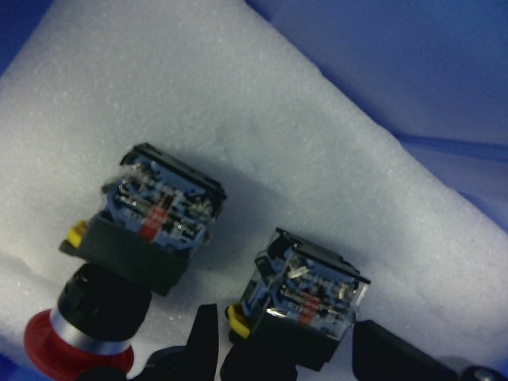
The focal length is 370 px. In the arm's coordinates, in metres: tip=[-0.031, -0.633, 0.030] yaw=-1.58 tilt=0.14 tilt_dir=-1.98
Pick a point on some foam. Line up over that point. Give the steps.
Foam: pixel (194, 78)
Spot straight below the gripper: (284, 323)
Offset right in the picture ≈ -0.033 m
Offset up in the picture ≈ 0.103 m
Picture right, in the arm's axes = (cos(yaw), sin(yaw)) = (cos(-1.58), sin(-1.58)) = (-0.009, -1.000)
Picture up, in the arm's axes = (-sin(yaw), cos(yaw)) = (1.000, -0.009)
Move = offset right × picture right + offset up × picture up = -0.033 × (-0.009, -1.000) + 0.103 × (1.000, -0.009) = (0.103, 0.032) m
New position = tip + move = (-0.031, -0.633) + (0.103, 0.032) = (0.072, -0.601) m
Distance to move = √(0.103² + 0.032²) = 0.108 m
Lined up before the move (within 0.02 m)? 0.108 ≥ 0.02, so no
